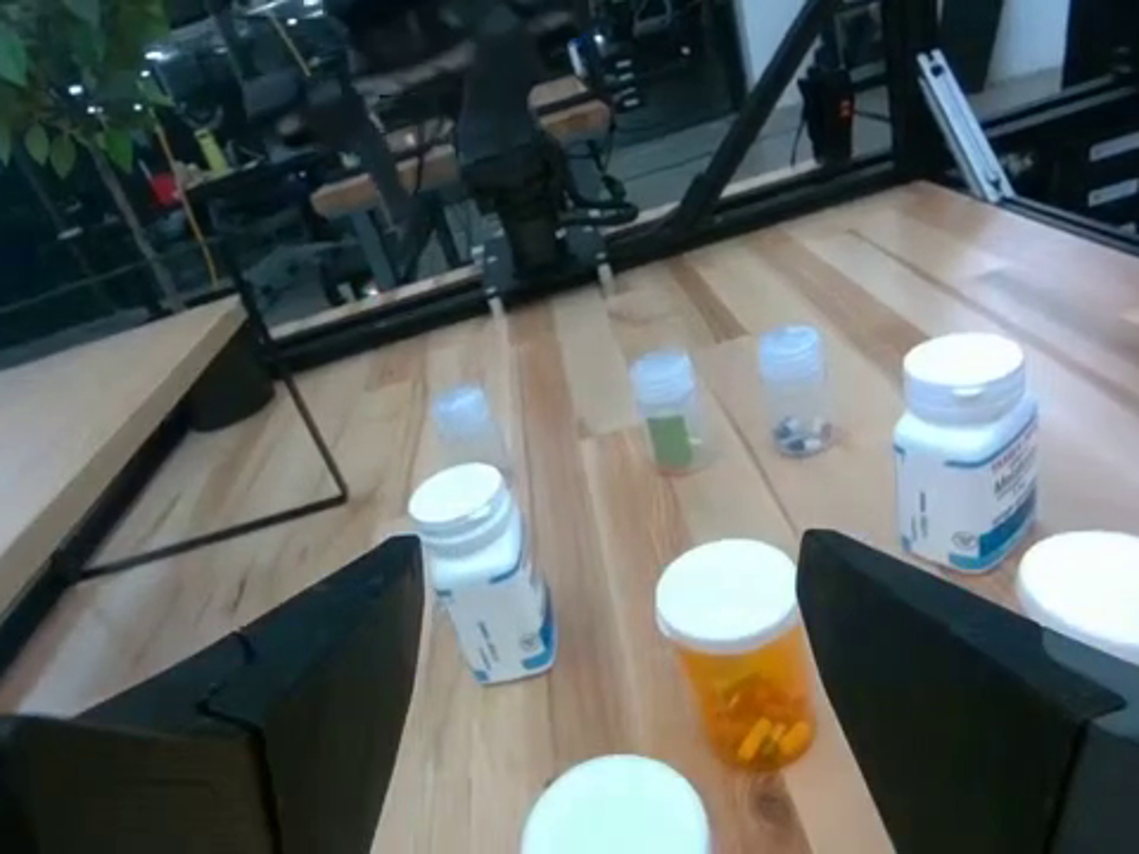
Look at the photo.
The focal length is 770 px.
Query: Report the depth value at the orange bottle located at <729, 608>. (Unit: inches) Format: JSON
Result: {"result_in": 9.0}
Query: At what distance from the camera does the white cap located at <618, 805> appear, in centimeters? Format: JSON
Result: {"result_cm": 18.3}
